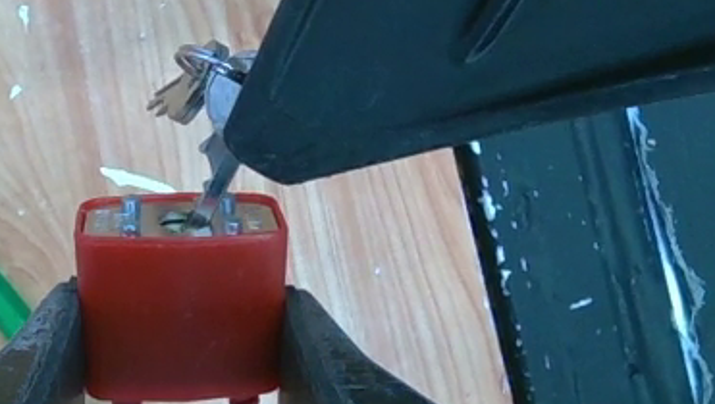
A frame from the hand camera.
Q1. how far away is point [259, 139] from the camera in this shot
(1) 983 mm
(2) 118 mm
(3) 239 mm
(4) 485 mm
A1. (2)

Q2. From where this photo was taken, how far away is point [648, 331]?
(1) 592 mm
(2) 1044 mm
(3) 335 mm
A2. (3)

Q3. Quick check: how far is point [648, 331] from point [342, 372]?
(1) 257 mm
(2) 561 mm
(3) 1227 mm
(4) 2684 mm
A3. (1)

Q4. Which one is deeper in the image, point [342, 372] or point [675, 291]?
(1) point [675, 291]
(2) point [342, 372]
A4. (1)

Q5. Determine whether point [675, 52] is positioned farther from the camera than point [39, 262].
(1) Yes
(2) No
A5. (2)

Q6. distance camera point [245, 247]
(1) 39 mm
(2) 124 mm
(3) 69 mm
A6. (2)

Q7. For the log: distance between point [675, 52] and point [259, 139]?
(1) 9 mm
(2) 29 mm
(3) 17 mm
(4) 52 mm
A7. (4)

